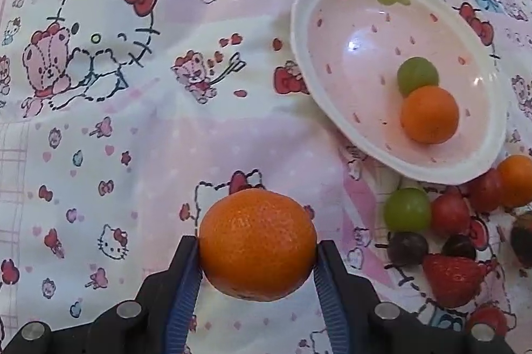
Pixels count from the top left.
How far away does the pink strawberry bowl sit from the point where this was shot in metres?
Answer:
0.256 m
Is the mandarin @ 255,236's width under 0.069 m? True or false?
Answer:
True
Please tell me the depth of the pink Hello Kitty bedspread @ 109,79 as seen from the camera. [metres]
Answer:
0.193 m
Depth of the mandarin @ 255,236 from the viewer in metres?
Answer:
0.102 m
